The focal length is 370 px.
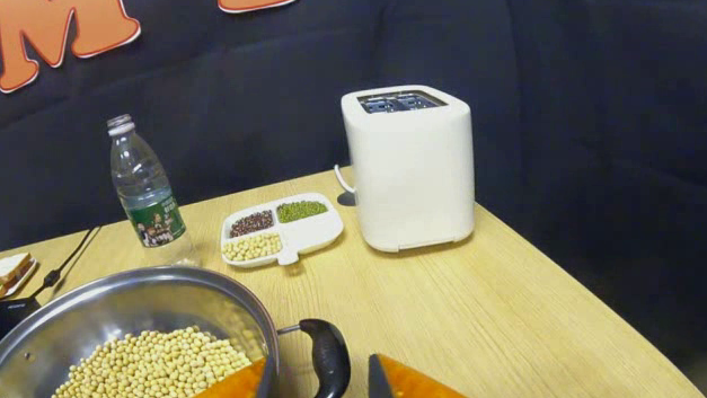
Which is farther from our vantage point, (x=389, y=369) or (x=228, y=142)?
(x=228, y=142)

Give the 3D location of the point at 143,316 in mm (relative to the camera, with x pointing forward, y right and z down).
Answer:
(262, -182, 118)

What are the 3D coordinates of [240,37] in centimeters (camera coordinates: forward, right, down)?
(55.8, -19.2, -32.7)

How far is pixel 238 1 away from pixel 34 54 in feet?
1.36

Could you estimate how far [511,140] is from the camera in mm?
736

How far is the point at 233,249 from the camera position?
0.39 m

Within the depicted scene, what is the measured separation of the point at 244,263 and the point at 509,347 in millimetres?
273

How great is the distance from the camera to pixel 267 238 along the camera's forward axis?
39.7cm

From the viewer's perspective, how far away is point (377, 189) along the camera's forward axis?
1.093 feet

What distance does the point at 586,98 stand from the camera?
0.56 m

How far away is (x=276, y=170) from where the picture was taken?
677mm

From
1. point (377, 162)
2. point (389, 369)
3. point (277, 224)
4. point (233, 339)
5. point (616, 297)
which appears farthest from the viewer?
point (616, 297)

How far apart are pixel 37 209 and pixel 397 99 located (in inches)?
28.98

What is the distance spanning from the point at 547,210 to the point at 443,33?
0.47 meters

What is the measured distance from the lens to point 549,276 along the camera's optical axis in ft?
0.96

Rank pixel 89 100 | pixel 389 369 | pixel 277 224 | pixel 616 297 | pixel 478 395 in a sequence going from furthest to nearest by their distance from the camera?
1. pixel 616 297
2. pixel 89 100
3. pixel 277 224
4. pixel 478 395
5. pixel 389 369

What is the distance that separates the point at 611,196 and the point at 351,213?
52.2 cm

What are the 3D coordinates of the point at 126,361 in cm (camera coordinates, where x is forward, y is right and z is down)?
(22.5, -18.3, 15.3)

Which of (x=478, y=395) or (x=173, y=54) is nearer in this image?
(x=478, y=395)

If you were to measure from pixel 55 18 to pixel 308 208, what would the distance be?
2.034 feet

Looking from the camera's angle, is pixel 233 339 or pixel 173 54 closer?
pixel 233 339

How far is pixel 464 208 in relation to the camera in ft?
1.12

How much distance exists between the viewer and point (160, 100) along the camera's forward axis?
560mm
